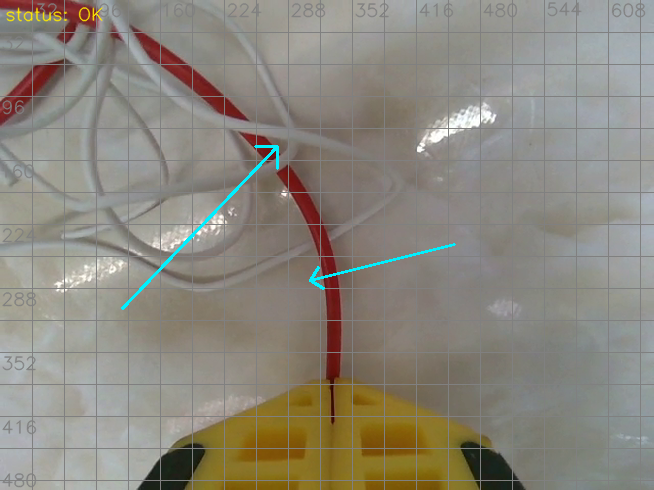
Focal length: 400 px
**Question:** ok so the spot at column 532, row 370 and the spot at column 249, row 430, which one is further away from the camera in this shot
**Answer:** It's the spot at column 532, row 370.

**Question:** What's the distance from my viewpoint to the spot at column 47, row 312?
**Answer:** The spot at column 47, row 312 sits about 9.8 centimetres away.

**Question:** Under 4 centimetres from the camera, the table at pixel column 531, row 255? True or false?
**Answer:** False

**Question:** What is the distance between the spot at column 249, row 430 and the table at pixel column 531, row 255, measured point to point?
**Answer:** My estimate is 6.9 centimetres.

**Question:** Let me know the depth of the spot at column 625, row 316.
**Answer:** Maybe 9.1 centimetres.

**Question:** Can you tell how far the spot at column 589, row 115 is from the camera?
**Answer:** 8.3 centimetres from the camera.

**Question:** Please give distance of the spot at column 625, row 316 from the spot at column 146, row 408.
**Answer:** Best guess: 11.8 centimetres.

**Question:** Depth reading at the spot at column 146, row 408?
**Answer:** 10.1 centimetres, roughly.

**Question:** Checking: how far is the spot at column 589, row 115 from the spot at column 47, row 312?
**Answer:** Around 13.1 centimetres, point to point.

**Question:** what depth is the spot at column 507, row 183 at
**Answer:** Estimated at 8.6 centimetres.

